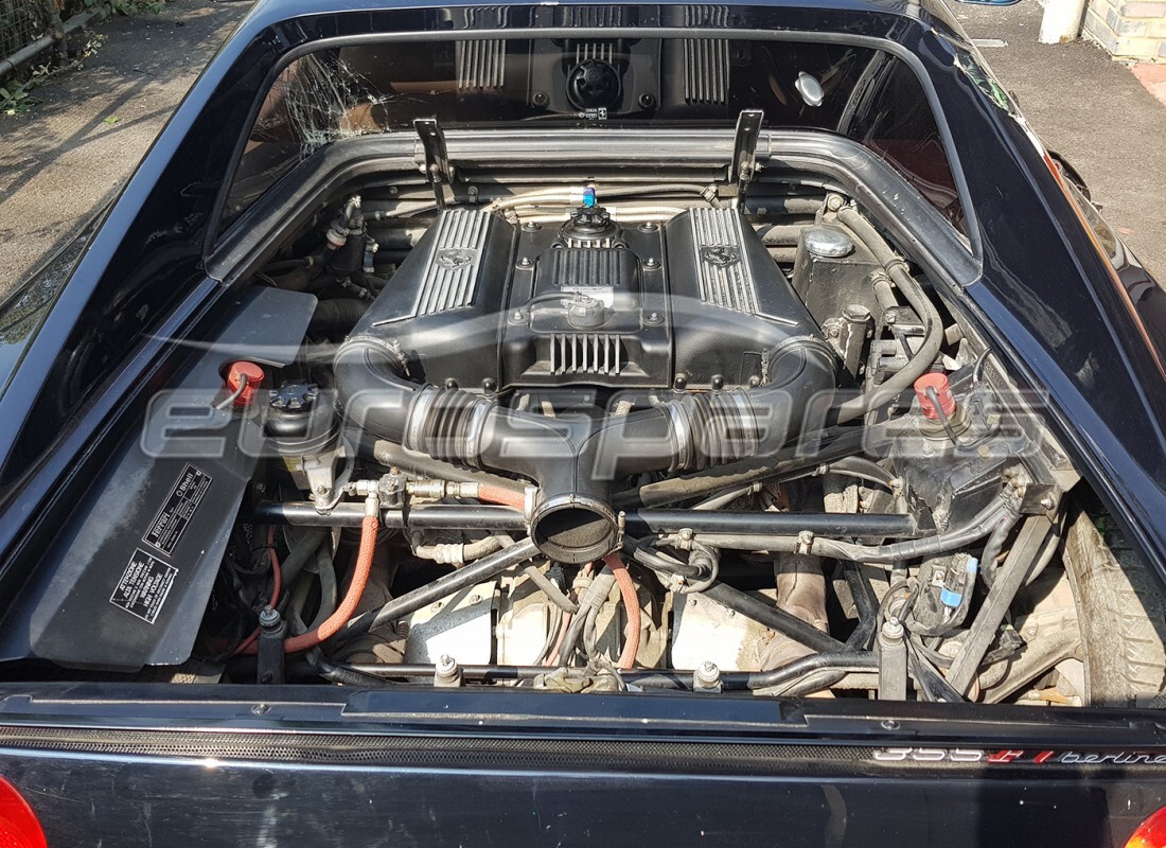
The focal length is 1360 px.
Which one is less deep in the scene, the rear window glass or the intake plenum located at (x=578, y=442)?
intake plenum
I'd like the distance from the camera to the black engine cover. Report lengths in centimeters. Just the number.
190
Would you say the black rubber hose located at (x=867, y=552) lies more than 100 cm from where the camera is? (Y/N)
Y.
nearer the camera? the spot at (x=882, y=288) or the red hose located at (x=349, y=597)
red hose located at (x=349, y=597)
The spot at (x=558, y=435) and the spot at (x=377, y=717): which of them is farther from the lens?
spot at (x=558, y=435)
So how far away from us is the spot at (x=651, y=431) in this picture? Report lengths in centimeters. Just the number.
172
